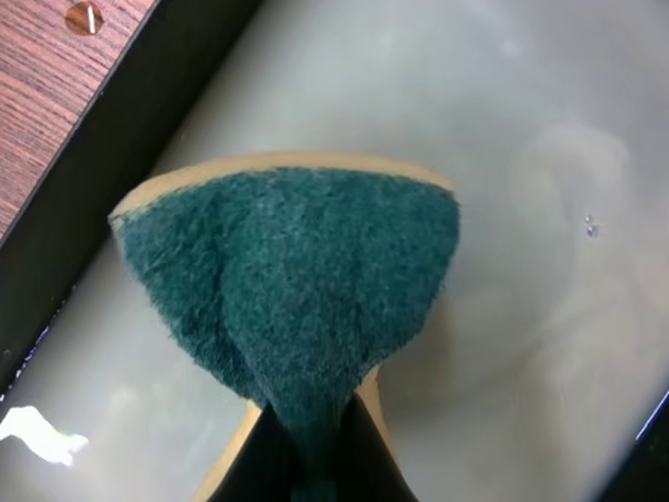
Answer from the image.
how far behind the surface at (277, 409), depth-wise, is the surface at (58, 368)?
1. 7 cm
2. 12 cm
3. 4 cm
1. 7 cm
How far does the surface at (660, 461) lie from the point of view of this shot?
1. 7 cm
2. 15 cm
2. 15 cm
From the camera, how far is the surface at (249, 439)?
1. 14 cm
2. 7 cm
3. 2 cm
4. 4 cm
2. 7 cm
